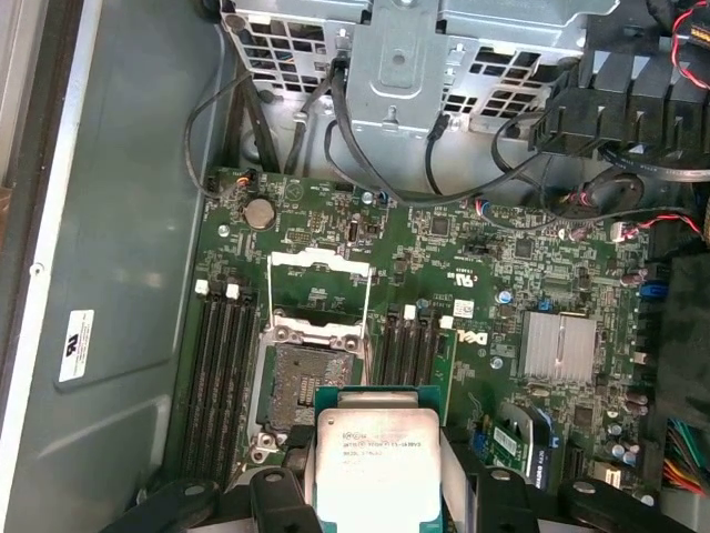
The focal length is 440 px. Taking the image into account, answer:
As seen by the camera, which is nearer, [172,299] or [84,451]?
[84,451]

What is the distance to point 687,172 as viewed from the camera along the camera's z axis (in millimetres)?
212

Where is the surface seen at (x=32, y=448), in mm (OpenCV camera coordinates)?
(-125, 69, 171)

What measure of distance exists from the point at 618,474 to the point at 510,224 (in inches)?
6.82

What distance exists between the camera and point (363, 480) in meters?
0.148

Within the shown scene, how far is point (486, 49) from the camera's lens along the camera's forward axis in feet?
0.770

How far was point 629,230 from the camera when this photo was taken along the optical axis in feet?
0.971

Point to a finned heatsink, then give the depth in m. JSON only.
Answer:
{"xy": [560, 345], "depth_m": 0.284}

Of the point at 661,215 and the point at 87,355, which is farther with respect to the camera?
the point at 661,215

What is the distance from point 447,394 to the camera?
0.922ft

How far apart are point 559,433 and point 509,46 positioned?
0.787 feet

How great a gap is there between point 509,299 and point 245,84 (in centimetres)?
23.5

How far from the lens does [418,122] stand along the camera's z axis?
0.729ft

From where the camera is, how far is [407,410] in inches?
6.14

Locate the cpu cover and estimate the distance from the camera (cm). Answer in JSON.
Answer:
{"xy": [320, 259], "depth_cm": 29.9}

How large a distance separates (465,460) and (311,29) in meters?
0.226

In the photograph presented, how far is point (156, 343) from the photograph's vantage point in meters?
0.265

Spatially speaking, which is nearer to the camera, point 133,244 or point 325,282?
point 133,244

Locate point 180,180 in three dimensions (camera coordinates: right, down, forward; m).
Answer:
(-0.105, -0.056, 0.269)
